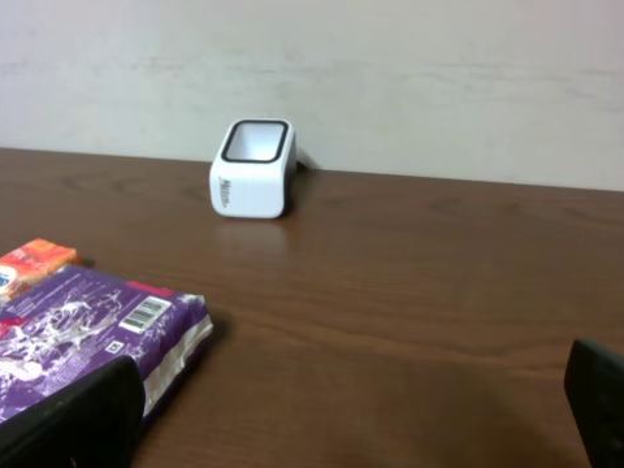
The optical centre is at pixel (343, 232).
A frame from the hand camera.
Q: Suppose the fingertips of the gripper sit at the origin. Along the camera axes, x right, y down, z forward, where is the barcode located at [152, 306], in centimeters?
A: (-12.7, 1.4, 18.6)
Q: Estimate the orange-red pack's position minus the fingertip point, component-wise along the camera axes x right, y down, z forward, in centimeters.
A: (-28.3, -0.1, 27.0)
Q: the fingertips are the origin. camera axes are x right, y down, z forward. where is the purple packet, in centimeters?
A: (-15.9, 1.9, 17.1)
